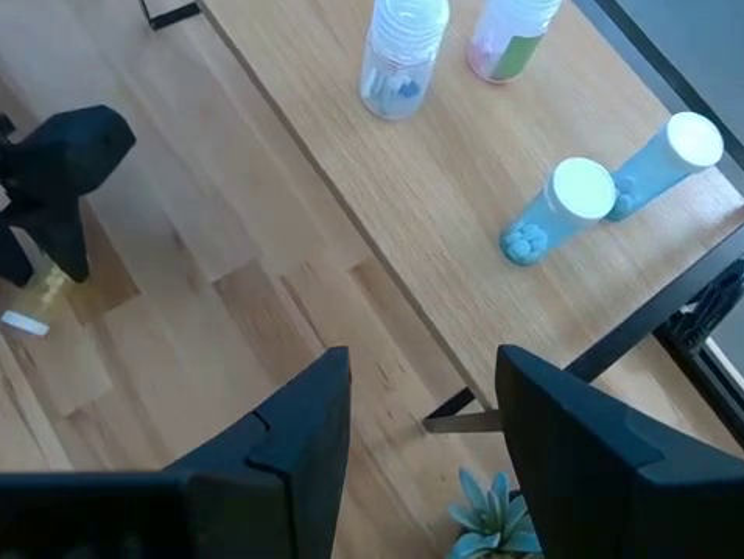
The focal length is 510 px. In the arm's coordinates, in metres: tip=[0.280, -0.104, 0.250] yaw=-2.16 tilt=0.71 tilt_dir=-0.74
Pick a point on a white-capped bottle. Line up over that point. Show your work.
White-capped bottle: pixel (410, 21)
Where the gripper would land: (350, 428)
Offset right in the image ≈ 0.007 m
Offset up in the image ≈ 0.154 m
Image right, in the arm's axes = (cos(yaw), sin(yaw)) = (cos(-2.16), sin(-2.16)) = (-0.556, -0.831)
Image up, in the arm's axes = (-sin(yaw), cos(yaw)) = (0.831, -0.556)
Move = offset right × image right + offset up × image up = 0.007 × (-0.556, -0.831) + 0.154 × (0.831, -0.556) = (0.124, -0.091) m
New position = tip + move = (0.280, -0.104) + (0.124, -0.091) = (0.404, -0.195) m
Length of the move = √(0.124² + (-0.091)²) = 0.154 m
Lined up already (within 0.02 m)? 0.154 ≥ 0.02, so no
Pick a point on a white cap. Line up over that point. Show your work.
White cap: pixel (693, 133)
Where the gripper would land: (350, 428)
Offset right in the image ≈ 0.130 m
Offset up in the image ≈ 0.112 m
Image right, in the arm's axes = (cos(yaw), sin(yaw)) = (cos(-2.16), sin(-2.16)) = (-0.556, -0.831)
Image up, in the arm's axes = (-sin(yaw), cos(yaw)) = (0.831, -0.556)
Move = offset right × image right + offset up × image up = 0.130 × (-0.556, -0.831) + 0.112 × (0.831, -0.556) = (0.021, -0.170) m
New position = tip + move = (0.280, -0.104) + (0.021, -0.170) = (0.301, -0.274) m
Length of the move = √(0.021² + (-0.170)²) = 0.171 m
Lined up already (within 0.02 m)? 0.171 ≥ 0.02, so no
